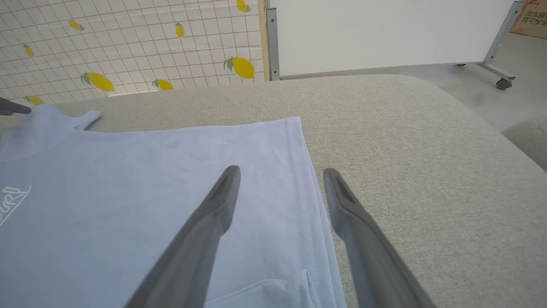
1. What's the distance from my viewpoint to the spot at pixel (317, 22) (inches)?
The camera is separated from the spot at pixel (317, 22) by 34.9 in.
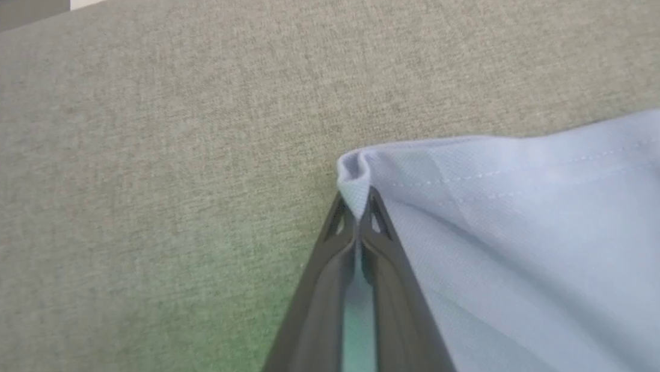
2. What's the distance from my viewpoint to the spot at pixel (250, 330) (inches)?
The camera is separated from the spot at pixel (250, 330) by 3.9 in.
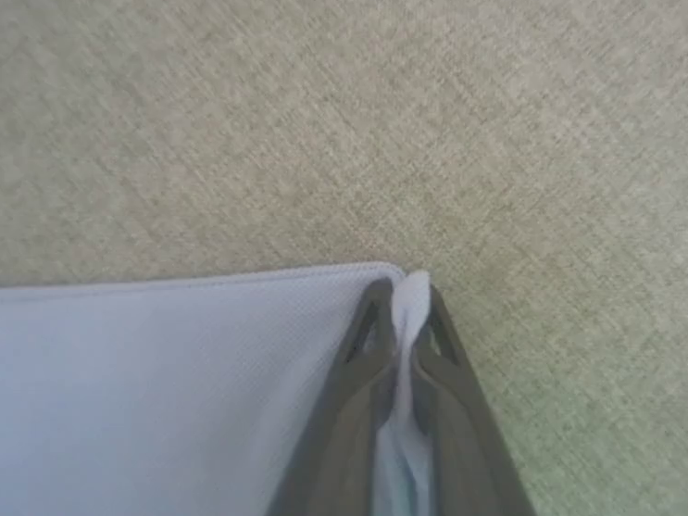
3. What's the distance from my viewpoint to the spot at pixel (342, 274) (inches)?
The camera is separated from the spot at pixel (342, 274) by 3.9 in.
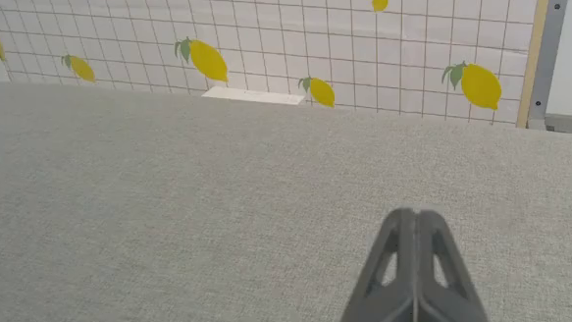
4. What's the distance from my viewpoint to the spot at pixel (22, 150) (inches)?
The camera is separated from the spot at pixel (22, 150) by 18.7 in.
